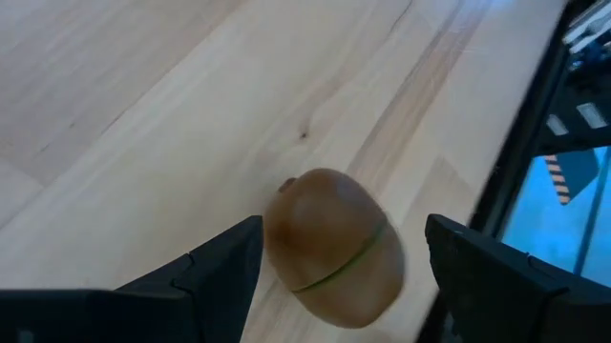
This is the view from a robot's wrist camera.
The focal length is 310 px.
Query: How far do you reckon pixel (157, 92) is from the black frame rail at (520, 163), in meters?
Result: 0.242 metres
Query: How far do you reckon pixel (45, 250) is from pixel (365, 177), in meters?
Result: 0.143 metres
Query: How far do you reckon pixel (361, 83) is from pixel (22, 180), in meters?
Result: 0.159 metres
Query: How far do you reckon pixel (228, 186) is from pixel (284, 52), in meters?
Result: 0.074 metres
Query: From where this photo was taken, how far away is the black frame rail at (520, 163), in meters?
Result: 0.226 metres
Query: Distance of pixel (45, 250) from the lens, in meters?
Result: 0.110 metres
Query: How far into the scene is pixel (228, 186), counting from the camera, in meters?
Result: 0.140 metres
